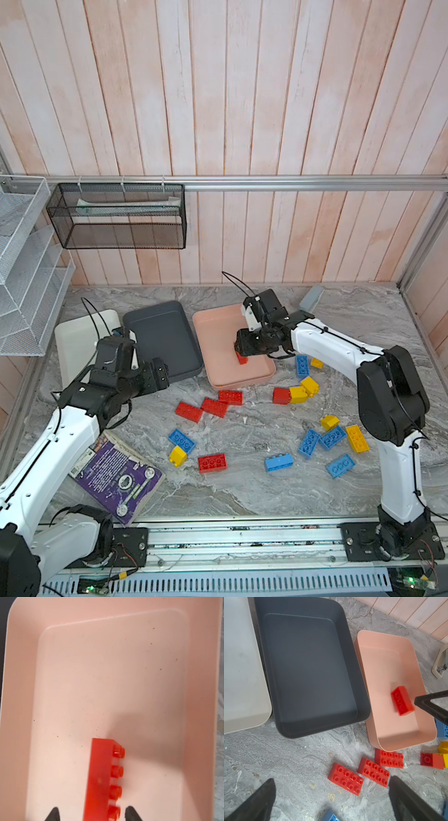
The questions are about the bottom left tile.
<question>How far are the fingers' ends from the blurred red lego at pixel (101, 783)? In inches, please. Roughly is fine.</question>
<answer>About 1 inch straight-line.</answer>
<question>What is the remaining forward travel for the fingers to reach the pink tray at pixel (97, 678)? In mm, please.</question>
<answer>111 millimeters along the approach axis.</answer>
